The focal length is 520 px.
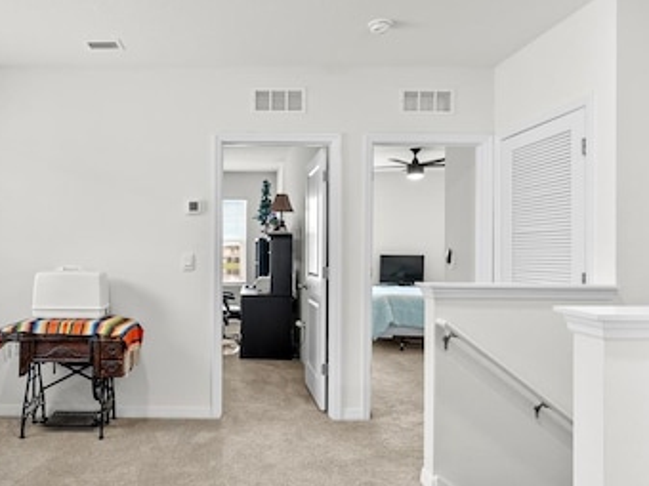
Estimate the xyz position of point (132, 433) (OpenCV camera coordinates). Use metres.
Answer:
(-1.34, 1.33, 3.39)

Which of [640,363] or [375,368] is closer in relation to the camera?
[640,363]

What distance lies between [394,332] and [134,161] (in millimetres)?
4482

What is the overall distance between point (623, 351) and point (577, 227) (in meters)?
1.72

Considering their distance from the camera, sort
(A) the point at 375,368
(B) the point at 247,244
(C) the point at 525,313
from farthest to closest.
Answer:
(B) the point at 247,244 > (A) the point at 375,368 > (C) the point at 525,313

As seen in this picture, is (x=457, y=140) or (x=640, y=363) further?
(x=457, y=140)

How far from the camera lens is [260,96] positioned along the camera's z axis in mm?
3924

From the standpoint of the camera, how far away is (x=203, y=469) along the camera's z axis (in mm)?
2941

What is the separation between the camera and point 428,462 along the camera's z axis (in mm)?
2990

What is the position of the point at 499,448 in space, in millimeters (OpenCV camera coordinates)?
(899, 1119, 3052)

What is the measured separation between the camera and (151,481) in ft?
8.94

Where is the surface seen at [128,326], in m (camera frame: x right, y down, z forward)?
(-1.37, 0.59, 3.42)

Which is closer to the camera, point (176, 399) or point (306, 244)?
point (176, 399)

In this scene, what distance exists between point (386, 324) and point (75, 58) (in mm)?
5071

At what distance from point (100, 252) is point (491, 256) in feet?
9.63

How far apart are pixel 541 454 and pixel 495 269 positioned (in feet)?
4.65

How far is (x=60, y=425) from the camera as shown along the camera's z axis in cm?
336

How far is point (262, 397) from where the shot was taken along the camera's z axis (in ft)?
14.7

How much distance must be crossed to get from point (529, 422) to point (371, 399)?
4.98 feet

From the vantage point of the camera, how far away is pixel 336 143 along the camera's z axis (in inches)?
159

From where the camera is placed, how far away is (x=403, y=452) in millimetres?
3463

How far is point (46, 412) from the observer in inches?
140

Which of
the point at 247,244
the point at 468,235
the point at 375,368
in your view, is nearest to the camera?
the point at 468,235
